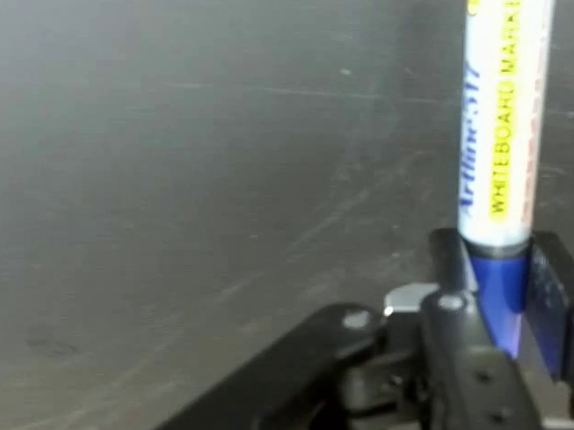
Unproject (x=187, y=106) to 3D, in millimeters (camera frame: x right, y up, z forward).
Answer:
(-34, 38, 239)

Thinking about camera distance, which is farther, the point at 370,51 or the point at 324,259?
the point at 324,259

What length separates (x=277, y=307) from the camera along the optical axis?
0.896ft

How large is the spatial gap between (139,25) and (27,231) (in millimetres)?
96

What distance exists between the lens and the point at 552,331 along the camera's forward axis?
0.464 ft

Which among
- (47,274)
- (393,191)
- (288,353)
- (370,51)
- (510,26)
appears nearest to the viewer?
(288,353)

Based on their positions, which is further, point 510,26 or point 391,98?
point 391,98

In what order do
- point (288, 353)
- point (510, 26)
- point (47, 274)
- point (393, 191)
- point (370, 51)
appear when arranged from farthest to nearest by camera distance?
1. point (47, 274)
2. point (393, 191)
3. point (370, 51)
4. point (510, 26)
5. point (288, 353)

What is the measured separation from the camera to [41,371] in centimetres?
30.5

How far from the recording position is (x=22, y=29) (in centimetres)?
23.5

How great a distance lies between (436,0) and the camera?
20.9 cm

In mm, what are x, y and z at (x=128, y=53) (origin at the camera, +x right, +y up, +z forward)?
(-52, 54, 233)

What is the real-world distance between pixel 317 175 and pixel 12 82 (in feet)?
0.357

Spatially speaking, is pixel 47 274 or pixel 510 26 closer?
pixel 510 26

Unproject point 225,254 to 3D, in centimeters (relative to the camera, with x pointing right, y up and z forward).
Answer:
(-2.3, -1.5, 26.5)

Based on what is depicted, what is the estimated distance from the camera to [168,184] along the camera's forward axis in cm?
25.4

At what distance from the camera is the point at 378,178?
24.0 cm

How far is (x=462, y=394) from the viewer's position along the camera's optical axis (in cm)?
9.2

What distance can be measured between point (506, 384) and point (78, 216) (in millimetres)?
205

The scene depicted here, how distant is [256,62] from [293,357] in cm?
14.0

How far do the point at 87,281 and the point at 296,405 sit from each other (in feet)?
0.644

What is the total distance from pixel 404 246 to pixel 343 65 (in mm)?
73

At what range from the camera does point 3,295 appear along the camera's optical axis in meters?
0.288
